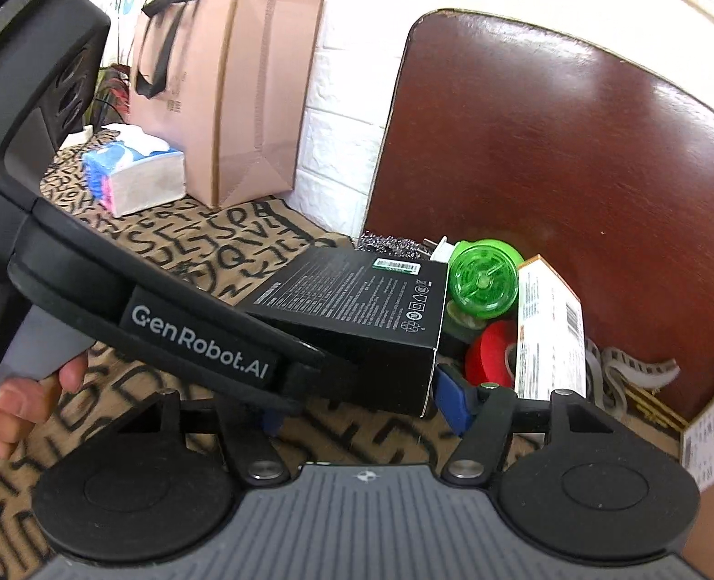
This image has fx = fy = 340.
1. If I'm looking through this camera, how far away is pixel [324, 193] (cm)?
Around 38.9 cm.
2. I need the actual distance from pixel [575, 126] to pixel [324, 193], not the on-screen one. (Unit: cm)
Around 27.9 cm, point to point.
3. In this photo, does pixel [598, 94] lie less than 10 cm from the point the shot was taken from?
No.
